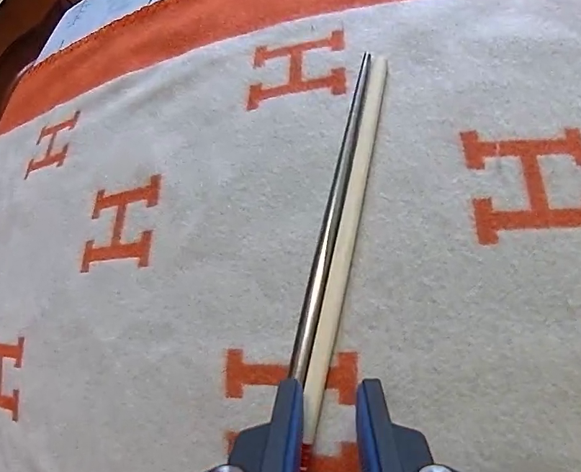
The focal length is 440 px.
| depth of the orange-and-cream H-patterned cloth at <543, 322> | 4 in |
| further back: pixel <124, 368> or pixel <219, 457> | pixel <124, 368> |
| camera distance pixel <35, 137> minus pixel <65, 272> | 3 in |
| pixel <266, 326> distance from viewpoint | 6 in |
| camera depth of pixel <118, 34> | 11 in |
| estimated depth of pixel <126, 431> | 6 in |
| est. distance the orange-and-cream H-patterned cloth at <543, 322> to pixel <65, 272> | 8 in |
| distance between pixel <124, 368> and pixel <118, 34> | 10 in |
